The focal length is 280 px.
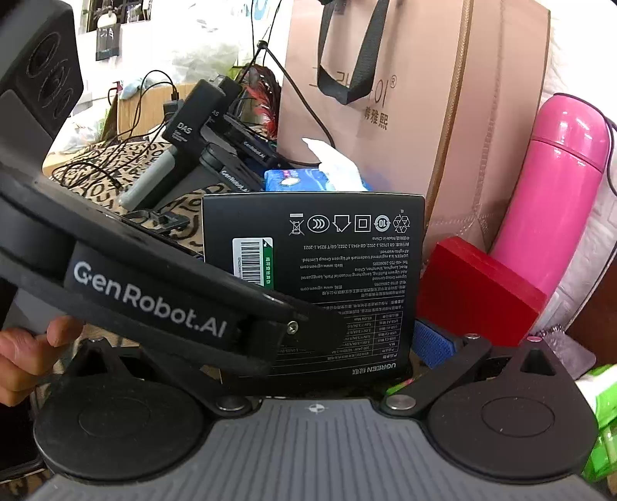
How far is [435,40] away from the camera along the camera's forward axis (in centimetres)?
13.9

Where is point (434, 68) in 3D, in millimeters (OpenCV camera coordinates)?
(77, -116, 148)

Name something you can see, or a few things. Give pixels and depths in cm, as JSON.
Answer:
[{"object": "carton", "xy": [348, 250], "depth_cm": 11.2}]

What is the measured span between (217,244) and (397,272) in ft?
0.241

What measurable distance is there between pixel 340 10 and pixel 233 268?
0.304m

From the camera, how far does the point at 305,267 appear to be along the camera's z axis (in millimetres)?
109

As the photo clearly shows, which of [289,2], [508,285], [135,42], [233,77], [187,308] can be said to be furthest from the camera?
[135,42]

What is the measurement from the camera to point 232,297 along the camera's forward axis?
0.232ft

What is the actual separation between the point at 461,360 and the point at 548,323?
19.5 cm

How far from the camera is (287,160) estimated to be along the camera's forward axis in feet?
1.301

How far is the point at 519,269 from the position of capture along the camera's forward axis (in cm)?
16.6

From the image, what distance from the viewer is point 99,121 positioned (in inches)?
31.66

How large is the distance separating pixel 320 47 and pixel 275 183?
0.591 ft

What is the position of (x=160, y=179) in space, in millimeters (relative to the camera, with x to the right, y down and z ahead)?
(-181, -81, 296)

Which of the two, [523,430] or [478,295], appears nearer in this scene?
[523,430]

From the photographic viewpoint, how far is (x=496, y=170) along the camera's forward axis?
0.188 meters

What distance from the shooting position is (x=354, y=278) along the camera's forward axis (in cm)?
11.4

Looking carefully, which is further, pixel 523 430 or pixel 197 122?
pixel 197 122
